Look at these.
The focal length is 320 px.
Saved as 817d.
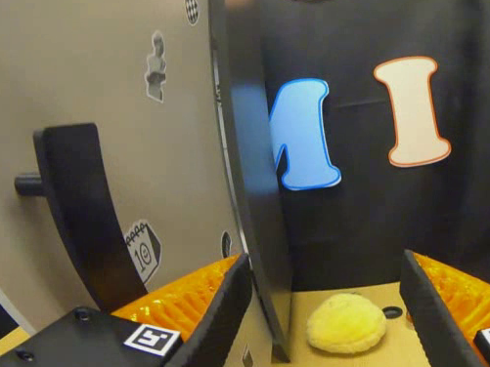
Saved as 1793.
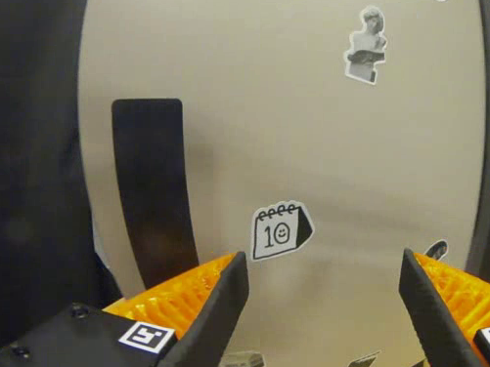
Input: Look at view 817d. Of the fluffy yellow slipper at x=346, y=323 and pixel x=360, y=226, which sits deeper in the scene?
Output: pixel x=360, y=226
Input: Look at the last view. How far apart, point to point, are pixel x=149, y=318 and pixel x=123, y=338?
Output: 22 mm
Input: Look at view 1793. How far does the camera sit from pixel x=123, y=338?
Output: 84 mm
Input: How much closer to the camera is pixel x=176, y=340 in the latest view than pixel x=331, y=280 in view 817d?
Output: 765 mm
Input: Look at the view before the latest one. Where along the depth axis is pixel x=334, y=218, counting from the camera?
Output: 806 mm
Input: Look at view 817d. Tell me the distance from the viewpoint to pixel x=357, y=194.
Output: 773 mm
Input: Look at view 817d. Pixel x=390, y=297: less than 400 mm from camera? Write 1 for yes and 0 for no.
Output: 0
